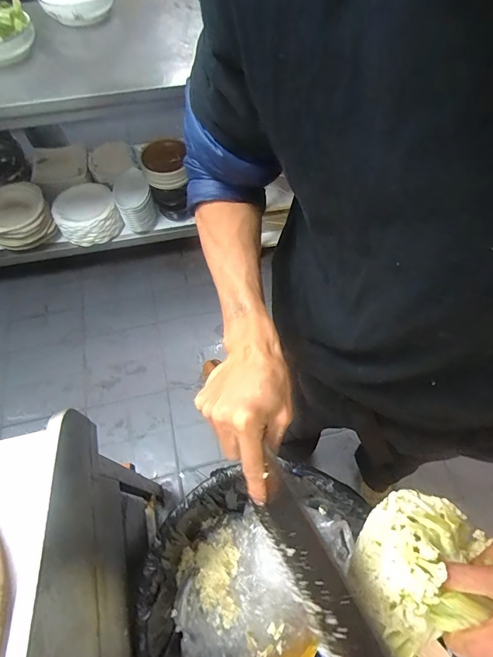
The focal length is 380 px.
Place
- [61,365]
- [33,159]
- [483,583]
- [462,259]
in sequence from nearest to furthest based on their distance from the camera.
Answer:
[462,259], [483,583], [61,365], [33,159]

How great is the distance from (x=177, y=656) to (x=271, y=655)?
0.191 metres

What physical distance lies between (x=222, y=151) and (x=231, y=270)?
11.1 cm

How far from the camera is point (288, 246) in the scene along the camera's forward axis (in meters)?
0.467

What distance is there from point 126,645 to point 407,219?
0.793 m

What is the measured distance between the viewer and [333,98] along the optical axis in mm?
212

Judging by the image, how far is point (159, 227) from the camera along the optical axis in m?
1.593

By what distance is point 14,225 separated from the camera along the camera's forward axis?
1.424 metres

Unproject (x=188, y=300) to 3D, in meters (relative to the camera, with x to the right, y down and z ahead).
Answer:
(-0.256, -0.125, 1.671)

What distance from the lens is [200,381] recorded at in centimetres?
145.1

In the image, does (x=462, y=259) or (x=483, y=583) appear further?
(x=483, y=583)

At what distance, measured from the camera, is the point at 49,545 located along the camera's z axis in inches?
17.21

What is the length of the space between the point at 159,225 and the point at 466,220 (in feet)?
5.002

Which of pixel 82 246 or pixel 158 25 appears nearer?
pixel 82 246

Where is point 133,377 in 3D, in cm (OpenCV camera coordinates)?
(-44.3, 19.2, 147.6)

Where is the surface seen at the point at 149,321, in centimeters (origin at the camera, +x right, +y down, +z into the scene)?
(-41.0, -3.1, 159.3)

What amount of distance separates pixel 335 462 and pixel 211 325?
0.715 meters

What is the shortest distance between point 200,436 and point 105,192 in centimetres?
104.5

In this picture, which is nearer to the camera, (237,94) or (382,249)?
(382,249)

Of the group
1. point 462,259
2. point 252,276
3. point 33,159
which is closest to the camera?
point 462,259

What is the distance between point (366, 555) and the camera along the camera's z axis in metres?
0.297

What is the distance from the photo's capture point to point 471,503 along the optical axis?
123.5 centimetres

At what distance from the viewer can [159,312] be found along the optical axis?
161.7cm
